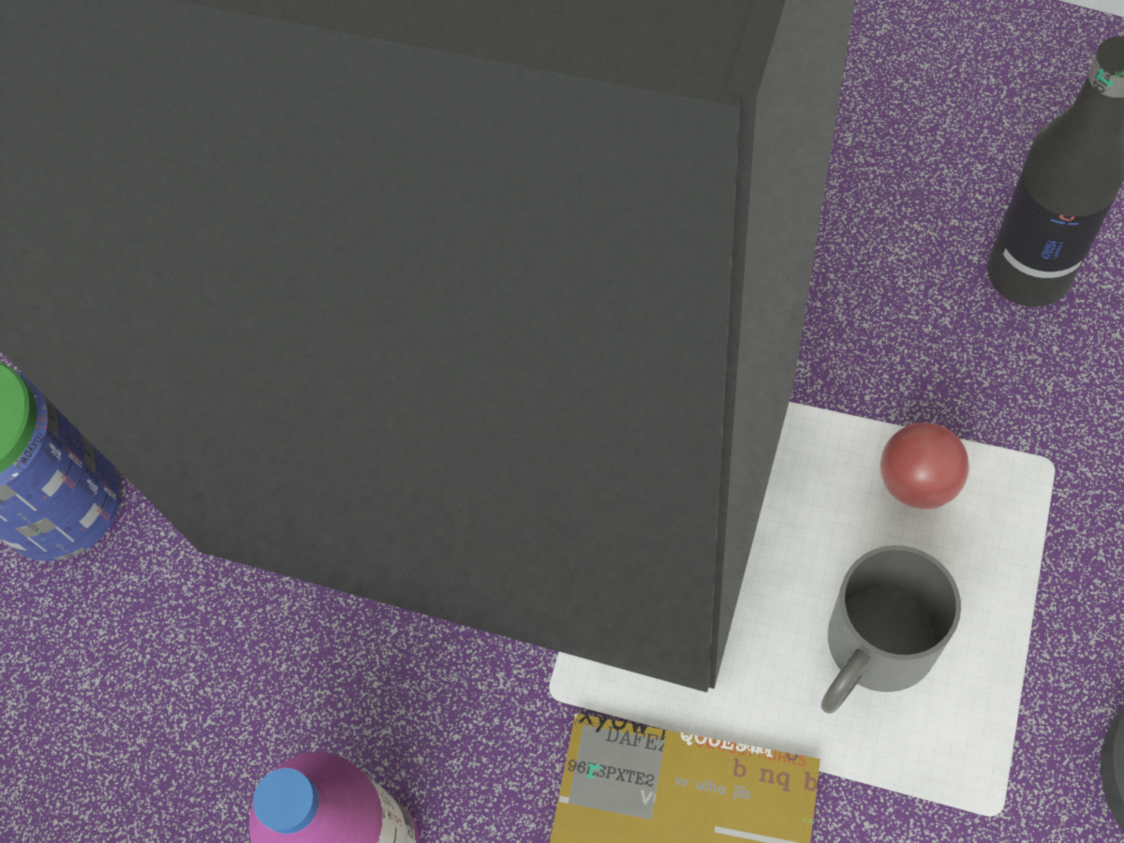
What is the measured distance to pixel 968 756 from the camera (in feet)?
2.721

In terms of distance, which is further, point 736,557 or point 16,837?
point 16,837

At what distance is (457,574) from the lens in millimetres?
782

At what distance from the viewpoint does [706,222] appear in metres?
0.372

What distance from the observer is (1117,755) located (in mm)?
791

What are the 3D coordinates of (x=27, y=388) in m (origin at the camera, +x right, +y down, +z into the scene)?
(-0.330, -0.021, 0.832)

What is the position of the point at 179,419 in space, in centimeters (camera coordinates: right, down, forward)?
(-19.1, -0.1, 67.4)

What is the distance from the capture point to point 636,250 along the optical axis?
0.397 m

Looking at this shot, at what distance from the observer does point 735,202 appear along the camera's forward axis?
0.366 metres

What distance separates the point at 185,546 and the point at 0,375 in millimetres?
176

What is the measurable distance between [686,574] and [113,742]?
1.439 ft

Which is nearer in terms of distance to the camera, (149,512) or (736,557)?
(736,557)

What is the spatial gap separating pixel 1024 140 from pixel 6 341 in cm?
73.7

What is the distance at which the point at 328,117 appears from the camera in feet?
1.253

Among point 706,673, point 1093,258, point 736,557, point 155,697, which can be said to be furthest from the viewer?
point 1093,258

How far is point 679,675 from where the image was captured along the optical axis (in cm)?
84.1

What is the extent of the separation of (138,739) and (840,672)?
452mm
